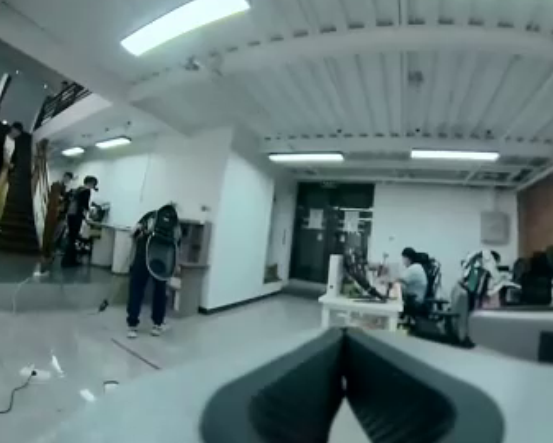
What distance separates the spot at pixel (x=210, y=268) from the camera in meters?
3.47 m
Please report the distance between the lens and the spot at pixel (x=540, y=110). In meters, please.
1.65 m
which one is more distant the spot at pixel (x=269, y=322) or the spot at pixel (x=521, y=327)
The spot at pixel (x=269, y=322)
How far is the spot at pixel (x=540, y=110) to the spot at pixel (x=287, y=73) in meters?
2.97 m
